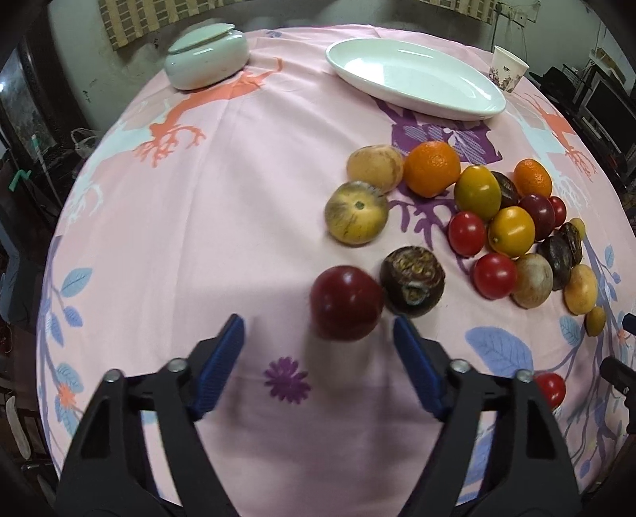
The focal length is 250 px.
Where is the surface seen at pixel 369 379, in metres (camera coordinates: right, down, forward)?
(0.028, 0.070, 0.121)

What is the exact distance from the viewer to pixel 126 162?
204mm

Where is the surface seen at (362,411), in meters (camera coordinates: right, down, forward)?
(0.024, 0.087, 0.113)

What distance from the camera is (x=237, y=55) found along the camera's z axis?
0.260m

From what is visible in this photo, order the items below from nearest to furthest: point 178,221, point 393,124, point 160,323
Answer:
point 160,323 → point 178,221 → point 393,124

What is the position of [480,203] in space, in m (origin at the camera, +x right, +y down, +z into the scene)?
(0.112, -0.034, 0.140)

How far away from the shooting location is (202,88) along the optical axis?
27.3cm

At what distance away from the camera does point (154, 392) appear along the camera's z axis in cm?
5.4

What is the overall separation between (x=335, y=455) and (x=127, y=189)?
0.283m

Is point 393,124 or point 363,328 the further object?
point 393,124

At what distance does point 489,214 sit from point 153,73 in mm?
633

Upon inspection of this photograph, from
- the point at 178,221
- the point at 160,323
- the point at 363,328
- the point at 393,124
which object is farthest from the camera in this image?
the point at 393,124

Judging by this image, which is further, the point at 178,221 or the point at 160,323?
the point at 178,221

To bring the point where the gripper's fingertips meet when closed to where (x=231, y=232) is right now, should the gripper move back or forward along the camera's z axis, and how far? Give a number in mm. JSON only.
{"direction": "forward", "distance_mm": 32}

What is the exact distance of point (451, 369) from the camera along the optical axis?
6.9cm

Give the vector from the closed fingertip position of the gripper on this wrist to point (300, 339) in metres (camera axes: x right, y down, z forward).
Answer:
(-0.010, 0.014, 0.002)

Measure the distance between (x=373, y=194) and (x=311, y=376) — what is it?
0.112 m

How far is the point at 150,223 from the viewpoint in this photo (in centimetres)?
16.8

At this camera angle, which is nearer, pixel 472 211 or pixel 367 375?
pixel 367 375

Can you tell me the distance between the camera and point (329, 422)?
0.111m

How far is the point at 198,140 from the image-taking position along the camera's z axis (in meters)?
0.210

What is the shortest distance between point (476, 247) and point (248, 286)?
15.1 centimetres

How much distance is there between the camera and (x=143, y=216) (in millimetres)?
171

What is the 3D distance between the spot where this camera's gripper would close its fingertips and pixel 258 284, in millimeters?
42

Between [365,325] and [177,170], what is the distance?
20.6 centimetres

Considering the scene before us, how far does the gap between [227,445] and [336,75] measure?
0.385m

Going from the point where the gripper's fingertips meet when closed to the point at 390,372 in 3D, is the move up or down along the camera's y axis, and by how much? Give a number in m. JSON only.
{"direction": "down", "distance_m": 0.033}
